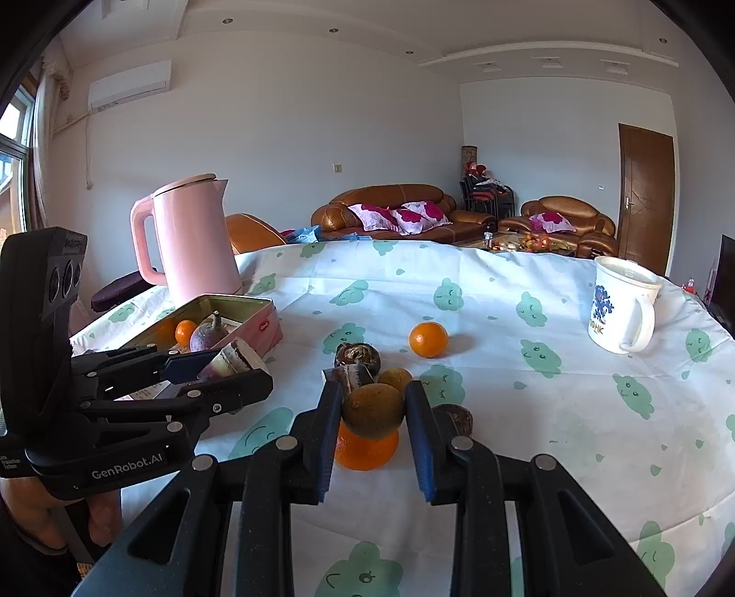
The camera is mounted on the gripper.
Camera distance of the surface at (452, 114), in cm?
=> Roughly 356.6 centimetres from the viewpoint.
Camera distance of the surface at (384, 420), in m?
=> Roughly 0.107 metres.
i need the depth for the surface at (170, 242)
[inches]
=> It's 14.3 inches away.
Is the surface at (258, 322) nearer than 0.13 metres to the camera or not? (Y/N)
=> N
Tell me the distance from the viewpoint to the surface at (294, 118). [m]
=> 2.250 metres or so.
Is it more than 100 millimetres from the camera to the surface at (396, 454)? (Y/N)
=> Y
